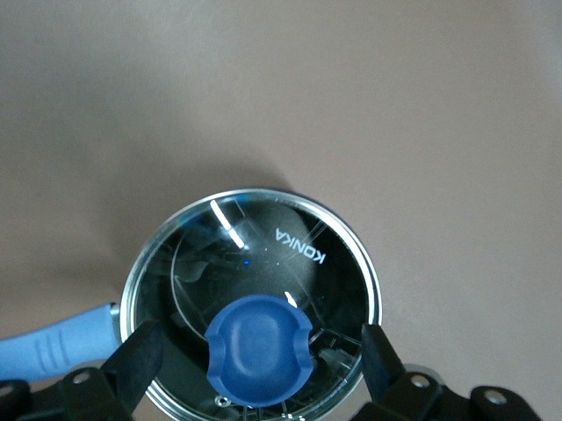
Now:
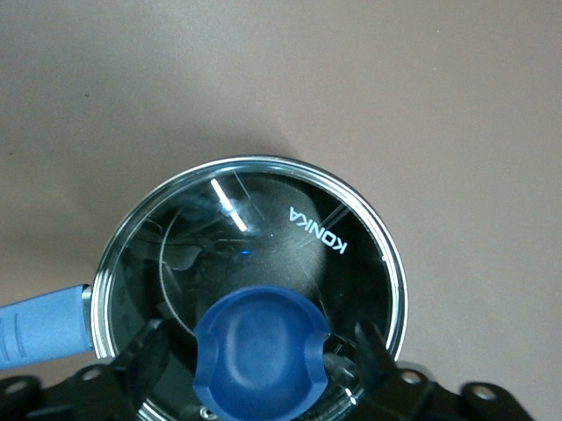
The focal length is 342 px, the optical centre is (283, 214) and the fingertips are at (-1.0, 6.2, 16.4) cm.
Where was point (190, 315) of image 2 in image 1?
[200, 321]
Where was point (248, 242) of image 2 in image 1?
[246, 255]
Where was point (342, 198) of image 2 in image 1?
[319, 218]
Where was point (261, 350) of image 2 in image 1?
[259, 346]
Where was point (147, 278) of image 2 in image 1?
[162, 292]
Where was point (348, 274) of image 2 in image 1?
[336, 278]
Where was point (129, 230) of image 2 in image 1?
[147, 257]
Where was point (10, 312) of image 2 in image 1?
[54, 330]
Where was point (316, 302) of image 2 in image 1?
[306, 303]
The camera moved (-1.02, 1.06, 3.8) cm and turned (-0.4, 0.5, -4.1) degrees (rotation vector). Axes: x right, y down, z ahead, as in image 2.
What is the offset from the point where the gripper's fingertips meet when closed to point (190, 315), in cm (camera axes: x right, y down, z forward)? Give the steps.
In image 1: (200, 321)
Lens distortion: small
With the camera's turn undone = (200, 321) rotated by (0.4, -0.5, 4.1) degrees = (190, 312)
Shift in y = 312 − 315 = -3 px, too small to triangulate
Depth by eye ≈ 21.0 cm
Right of the camera = (x − centre x) × depth / focal length = (190 − 283) × 21.0 / 342 = -5.7 cm
Down from the camera = (y − centre y) × depth / focal length = (315 − 214) × 21.0 / 342 = 6.2 cm
Offset = (right, down, depth) − fingertips = (-5.7, 6.2, 21.0) − (-1.0, 6.2, 16.4) = (-4.7, 0.0, 4.6) cm
Between the fingers? no
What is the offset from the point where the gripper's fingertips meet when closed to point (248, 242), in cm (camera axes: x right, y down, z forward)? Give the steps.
In image 1: (246, 255)
Lens distortion: small
With the camera's turn undone = (246, 255) rotated by (0.4, -0.5, 4.1) degrees = (240, 250)
Shift in x = 240 − 248 = -8 px, too small to triangulate
Depth by eye ≈ 21.1 cm
Right of the camera = (x − centre x) × depth / focal length = (248 − 283) × 21.1 / 342 = -2.2 cm
Down from the camera = (y − centre y) × depth / focal length = (242 − 214) × 21.1 / 342 = 1.7 cm
Offset = (right, down, depth) − fingertips = (-2.2, 1.7, 21.1) − (-1.0, 6.2, 16.4) = (-1.2, -4.5, 4.7) cm
Between the fingers? no
